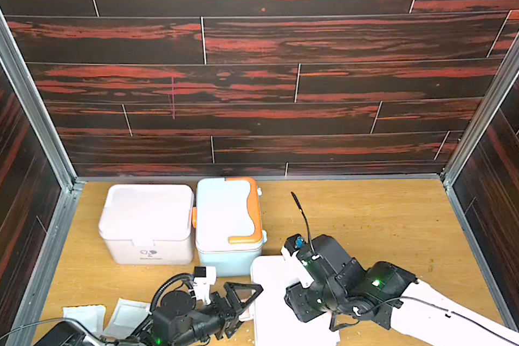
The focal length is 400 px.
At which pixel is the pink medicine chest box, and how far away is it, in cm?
(140, 224), 93.1 cm
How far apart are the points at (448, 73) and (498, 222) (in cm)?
40.1
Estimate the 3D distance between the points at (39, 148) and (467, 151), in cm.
122.7
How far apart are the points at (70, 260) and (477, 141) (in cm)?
116.7
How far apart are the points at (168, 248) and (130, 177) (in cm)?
39.4
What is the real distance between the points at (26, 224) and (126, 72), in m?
0.47
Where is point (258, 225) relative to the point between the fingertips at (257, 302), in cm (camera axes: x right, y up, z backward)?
0.5, 16.0, -9.2
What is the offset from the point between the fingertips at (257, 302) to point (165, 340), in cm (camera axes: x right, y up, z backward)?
-16.7, -3.5, 13.8
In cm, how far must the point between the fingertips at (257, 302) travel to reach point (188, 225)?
24.9
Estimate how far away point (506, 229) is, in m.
1.00
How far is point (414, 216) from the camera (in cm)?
113.7
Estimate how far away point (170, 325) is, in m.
0.66
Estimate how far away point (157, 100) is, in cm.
102.7
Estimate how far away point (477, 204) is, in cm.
112.3
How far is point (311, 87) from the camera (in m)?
0.99
